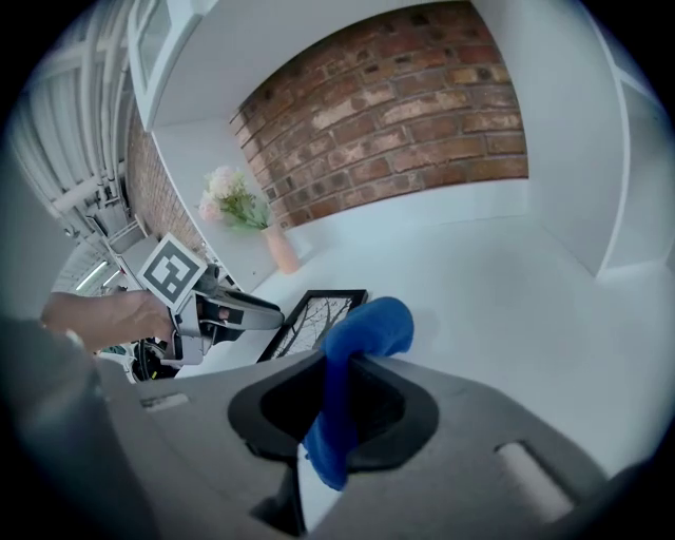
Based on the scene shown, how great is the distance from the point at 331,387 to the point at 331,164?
49.5 centimetres

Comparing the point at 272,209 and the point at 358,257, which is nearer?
the point at 358,257

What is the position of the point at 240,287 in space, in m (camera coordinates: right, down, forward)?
(-0.259, 0.049, 0.387)

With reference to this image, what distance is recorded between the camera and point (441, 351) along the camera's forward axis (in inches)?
5.06

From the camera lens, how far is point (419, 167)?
334 mm

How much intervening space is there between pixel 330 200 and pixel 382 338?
0.462 meters

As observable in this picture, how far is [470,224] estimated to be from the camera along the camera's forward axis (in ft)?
0.916

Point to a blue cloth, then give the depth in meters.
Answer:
(368, 327), 0.107 meters

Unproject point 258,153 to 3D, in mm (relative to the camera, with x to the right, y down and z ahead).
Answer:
(-275, -405, 451)

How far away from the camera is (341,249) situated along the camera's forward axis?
41.2cm

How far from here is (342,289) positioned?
10.66 inches

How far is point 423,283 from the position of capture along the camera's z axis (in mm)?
210

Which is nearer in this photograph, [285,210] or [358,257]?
[358,257]

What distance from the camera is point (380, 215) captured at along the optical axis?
1.238ft

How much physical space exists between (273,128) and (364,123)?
0.285 m

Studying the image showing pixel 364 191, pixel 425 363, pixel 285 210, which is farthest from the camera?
pixel 285 210

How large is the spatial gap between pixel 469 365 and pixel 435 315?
66mm

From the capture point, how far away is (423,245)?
0.286 metres
